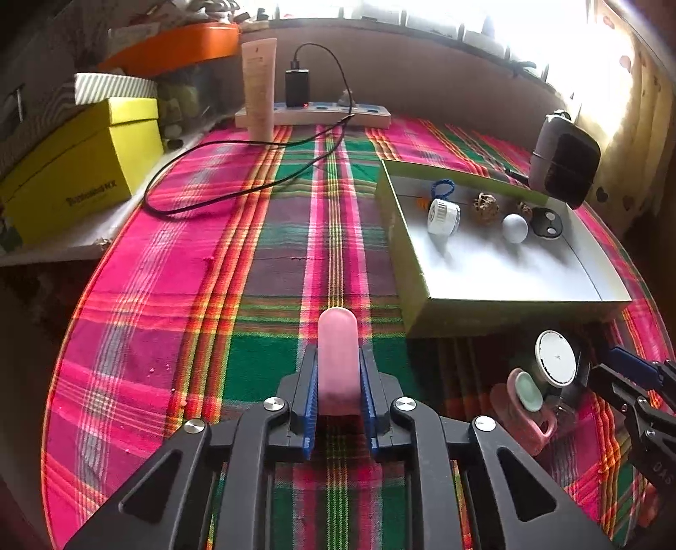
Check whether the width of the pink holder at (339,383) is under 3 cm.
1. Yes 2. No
1
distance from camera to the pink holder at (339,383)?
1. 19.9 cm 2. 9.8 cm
2
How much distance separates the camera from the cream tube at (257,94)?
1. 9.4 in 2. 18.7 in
1
